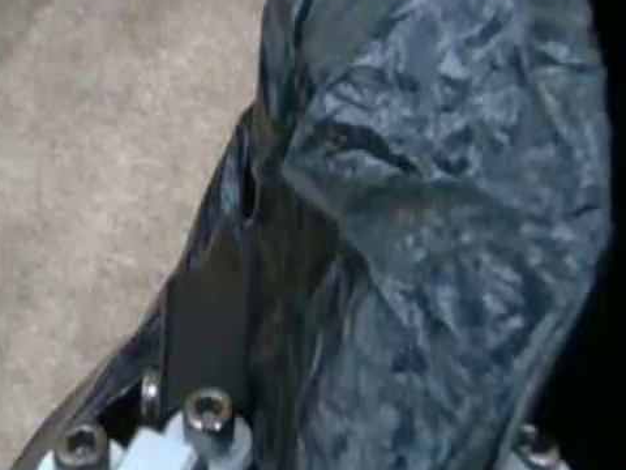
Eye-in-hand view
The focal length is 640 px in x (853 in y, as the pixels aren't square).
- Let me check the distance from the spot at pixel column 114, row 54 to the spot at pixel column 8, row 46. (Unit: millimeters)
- 99 mm.
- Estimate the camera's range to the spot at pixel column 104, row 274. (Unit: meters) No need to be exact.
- 0.47 m.
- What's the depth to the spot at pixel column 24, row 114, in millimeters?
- 529 mm.
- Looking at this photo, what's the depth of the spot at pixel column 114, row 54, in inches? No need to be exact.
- 23 in.
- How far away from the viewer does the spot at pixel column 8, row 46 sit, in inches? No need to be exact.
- 22 in.
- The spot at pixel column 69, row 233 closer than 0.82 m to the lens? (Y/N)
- Y.
